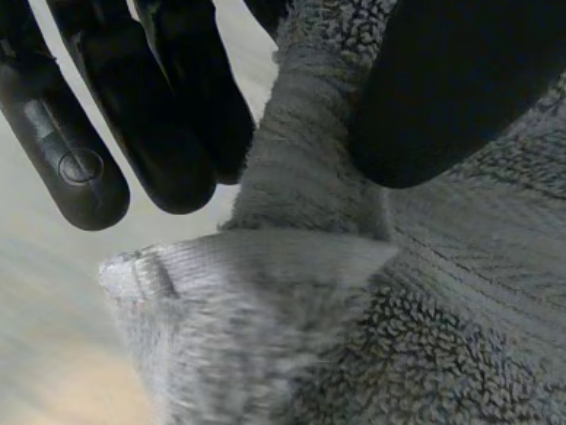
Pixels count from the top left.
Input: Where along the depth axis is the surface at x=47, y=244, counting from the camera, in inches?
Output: About 20 inches
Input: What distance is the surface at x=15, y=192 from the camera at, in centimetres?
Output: About 50 centimetres
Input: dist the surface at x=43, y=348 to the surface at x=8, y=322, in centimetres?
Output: About 4 centimetres
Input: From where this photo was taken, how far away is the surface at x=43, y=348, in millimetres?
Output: About 509 millimetres
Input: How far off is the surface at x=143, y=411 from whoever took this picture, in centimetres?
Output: About 54 centimetres
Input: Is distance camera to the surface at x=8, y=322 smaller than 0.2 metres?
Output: No
